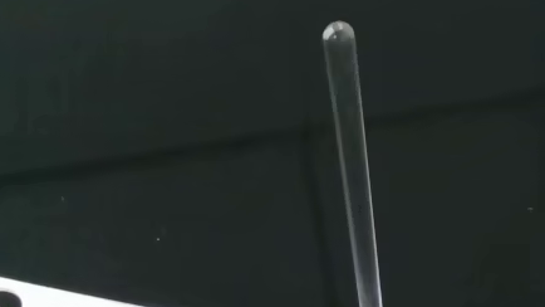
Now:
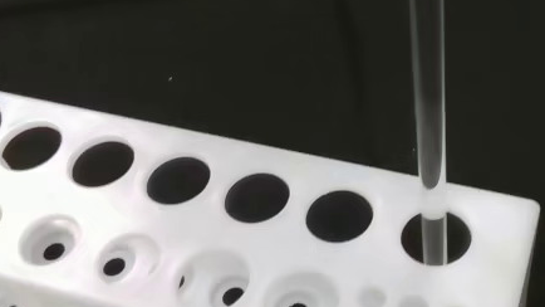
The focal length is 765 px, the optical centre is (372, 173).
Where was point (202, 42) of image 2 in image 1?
[187, 201]
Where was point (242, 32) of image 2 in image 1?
[222, 191]
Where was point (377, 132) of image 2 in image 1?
[340, 284]
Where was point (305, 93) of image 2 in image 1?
[277, 248]
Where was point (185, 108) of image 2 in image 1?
[172, 265]
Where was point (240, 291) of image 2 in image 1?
out of view
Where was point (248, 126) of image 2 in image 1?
[227, 280]
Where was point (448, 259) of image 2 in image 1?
out of view
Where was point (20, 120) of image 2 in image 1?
out of view
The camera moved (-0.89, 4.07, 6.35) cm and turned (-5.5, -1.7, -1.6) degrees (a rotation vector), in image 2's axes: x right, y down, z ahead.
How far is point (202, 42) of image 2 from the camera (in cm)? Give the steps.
In image 1: (187, 201)
Lens distortion: small
With the camera's turn undone = (187, 201) rotated by (5.5, 1.7, 1.6) degrees = (211, 123)
Disparity in y = 123 − 42 = 81 px
Pixels from centre = 123 − 173 = -50 px
Depth = (focal length × move down − pixels from centre × move ahead) / disparity = (765 × 4.07 − (-50) × 6.35) / 81 = (3113.55 − (-317.5)) / 81 = 3431.05 / 81 = 42.4 cm
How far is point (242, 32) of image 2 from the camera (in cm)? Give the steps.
In image 1: (222, 191)
Lens distortion: small
With the camera's turn undone = (222, 191) rotated by (5.5, 1.7, 1.6) degrees = (246, 114)
Disparity in y = 114 − 32 = 82 px
Pixels from centre = 114 − 173 = -59 px
Depth = (focal length × move down − pixels from centre × move ahead) / disparity = (765 × 4.07 − (-59) × 6.35) / 82 = (3113.55 − (-374.65)) / 82 = 3488.2 / 82 = 42.5 cm
